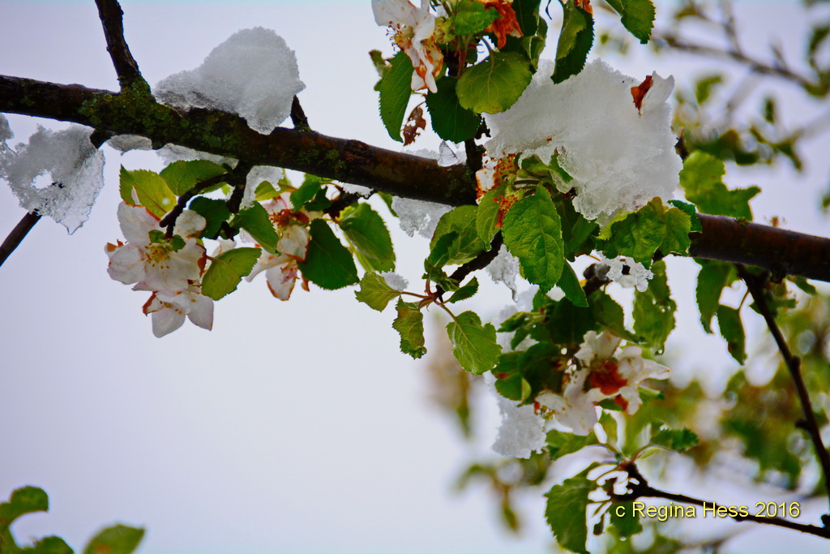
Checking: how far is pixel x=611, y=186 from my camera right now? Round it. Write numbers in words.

thirty-two centimetres

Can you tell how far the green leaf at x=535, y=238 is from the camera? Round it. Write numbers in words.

thirty-one centimetres

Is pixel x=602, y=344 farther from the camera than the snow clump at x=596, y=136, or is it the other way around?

pixel x=602, y=344

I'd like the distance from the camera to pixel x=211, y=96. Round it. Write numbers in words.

thirty-four centimetres

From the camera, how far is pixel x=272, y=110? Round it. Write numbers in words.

thirty-four centimetres

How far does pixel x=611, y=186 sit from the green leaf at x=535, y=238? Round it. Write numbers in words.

four centimetres

